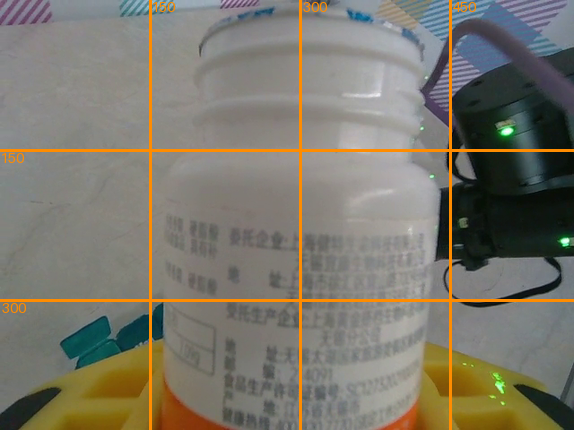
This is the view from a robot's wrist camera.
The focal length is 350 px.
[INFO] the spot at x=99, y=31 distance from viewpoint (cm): 46.0
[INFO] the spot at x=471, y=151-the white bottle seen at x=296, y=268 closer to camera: white bottle seen at x=296, y=268
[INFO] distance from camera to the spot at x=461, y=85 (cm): 63.0
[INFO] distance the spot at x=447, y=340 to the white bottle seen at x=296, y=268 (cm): 37.3
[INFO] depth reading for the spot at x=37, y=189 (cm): 31.4
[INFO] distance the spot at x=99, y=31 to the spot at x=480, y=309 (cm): 58.6
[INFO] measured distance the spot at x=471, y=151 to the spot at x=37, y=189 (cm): 34.8
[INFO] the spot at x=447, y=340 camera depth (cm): 35.9
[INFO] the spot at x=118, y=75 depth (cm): 42.6
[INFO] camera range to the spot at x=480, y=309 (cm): 39.6
